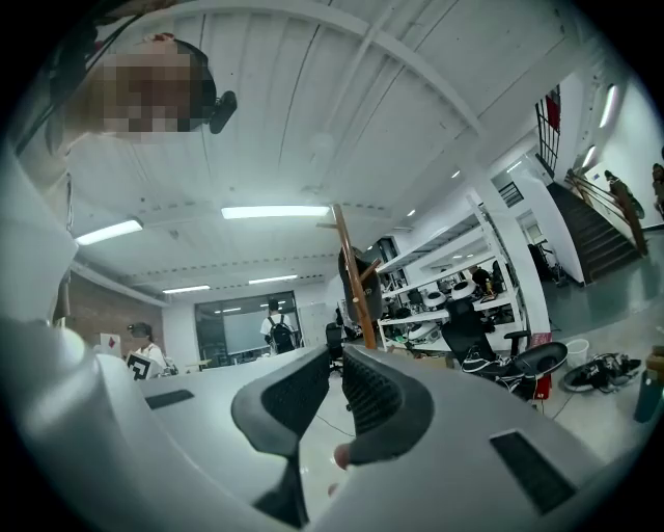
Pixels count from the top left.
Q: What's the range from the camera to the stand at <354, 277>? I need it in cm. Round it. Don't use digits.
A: forty-nine centimetres
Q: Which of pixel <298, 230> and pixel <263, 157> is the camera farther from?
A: pixel <298, 230>
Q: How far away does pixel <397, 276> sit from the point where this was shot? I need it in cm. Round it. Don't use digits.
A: seven hundred sixty-three centimetres
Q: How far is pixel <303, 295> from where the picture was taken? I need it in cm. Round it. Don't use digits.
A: five hundred forty-three centimetres
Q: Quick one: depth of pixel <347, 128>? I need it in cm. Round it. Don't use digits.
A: one hundred twenty centimetres
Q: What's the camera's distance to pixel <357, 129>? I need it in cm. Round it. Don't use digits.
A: one hundred twenty-three centimetres
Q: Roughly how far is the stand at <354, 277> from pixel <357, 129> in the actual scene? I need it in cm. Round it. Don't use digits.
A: one hundred fifty-eight centimetres
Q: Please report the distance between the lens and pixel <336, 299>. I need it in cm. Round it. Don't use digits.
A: five hundred seventy-nine centimetres
